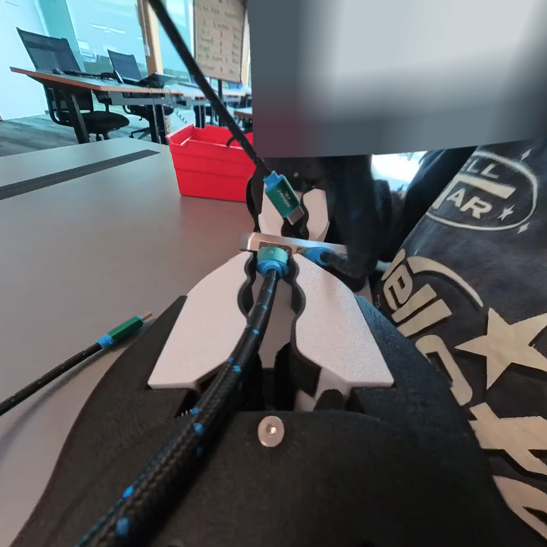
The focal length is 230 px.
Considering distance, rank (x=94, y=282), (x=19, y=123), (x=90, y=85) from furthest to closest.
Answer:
(x=19, y=123) → (x=90, y=85) → (x=94, y=282)

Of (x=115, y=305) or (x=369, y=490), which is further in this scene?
(x=115, y=305)

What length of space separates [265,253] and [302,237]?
120 millimetres

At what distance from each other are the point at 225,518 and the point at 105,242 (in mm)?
351

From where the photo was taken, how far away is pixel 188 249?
0.319m

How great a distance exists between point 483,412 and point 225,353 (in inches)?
6.55

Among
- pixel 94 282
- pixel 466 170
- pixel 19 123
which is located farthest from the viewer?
pixel 19 123

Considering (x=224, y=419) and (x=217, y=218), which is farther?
(x=217, y=218)

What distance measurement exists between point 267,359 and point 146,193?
413mm

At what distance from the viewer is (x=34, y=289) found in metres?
0.228

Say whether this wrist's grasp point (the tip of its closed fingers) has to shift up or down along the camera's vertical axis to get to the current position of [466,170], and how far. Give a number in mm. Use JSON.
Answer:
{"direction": "up", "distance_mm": 91}

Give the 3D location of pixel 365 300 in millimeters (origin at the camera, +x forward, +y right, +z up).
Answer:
(91, 36, -11)

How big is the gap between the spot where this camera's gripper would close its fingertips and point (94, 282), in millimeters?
218

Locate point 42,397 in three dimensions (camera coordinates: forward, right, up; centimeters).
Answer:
(15.8, -15.9, -8.5)

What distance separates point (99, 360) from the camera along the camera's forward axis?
0.183 m

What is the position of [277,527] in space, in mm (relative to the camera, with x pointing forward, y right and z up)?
(38, 1, -42)

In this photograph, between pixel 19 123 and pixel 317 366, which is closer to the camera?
pixel 317 366

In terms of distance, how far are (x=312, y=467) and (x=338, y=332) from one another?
0.132ft

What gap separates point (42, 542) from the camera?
0.039 m

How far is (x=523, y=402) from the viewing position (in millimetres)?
121

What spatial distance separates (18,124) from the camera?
324.3 cm

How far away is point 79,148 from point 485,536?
2.856 feet

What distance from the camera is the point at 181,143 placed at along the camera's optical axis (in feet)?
1.540

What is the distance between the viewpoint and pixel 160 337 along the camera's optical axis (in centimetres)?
7.6

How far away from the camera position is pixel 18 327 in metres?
0.195

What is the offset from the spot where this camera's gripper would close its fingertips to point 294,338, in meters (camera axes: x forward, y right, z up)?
(-0.068, 0.007, -0.031)

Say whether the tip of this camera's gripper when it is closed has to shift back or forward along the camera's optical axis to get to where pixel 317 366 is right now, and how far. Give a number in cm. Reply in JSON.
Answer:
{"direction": "back", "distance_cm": 7.7}
